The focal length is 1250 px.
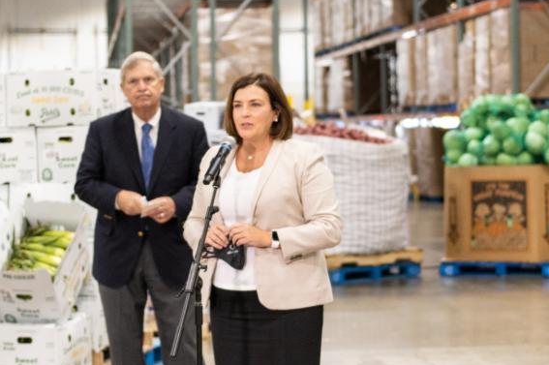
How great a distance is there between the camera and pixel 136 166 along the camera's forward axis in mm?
5543

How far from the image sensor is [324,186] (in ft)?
13.2

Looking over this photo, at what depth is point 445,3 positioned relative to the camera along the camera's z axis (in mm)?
23018

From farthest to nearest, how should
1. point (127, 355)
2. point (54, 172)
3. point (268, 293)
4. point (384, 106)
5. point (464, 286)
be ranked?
point (384, 106)
point (464, 286)
point (54, 172)
point (127, 355)
point (268, 293)

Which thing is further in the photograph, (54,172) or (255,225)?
(54,172)

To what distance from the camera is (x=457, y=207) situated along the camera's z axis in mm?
11967

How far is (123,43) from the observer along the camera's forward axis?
18.2m

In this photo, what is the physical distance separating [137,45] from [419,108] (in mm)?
5007

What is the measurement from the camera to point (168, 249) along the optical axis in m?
5.45

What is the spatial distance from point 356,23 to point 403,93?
11.9 ft

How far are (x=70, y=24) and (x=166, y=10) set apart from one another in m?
24.1

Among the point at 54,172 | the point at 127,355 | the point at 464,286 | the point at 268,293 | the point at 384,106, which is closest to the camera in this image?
the point at 268,293

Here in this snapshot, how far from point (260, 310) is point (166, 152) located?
1.71 m

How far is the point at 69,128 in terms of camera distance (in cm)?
715

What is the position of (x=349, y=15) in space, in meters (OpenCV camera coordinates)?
(1.56, -3.49, 26.00)

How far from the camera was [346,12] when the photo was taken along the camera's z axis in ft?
86.0

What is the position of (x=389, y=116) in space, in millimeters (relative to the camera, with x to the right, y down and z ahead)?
(2202, -1259, 23799)

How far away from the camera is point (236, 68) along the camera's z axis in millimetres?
14169

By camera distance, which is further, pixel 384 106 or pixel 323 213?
pixel 384 106

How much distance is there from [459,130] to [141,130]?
719 cm

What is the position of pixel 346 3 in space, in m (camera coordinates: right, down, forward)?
(1.51, -3.79, 26.34)

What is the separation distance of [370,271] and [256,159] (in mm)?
8040

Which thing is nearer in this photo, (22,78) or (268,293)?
(268,293)
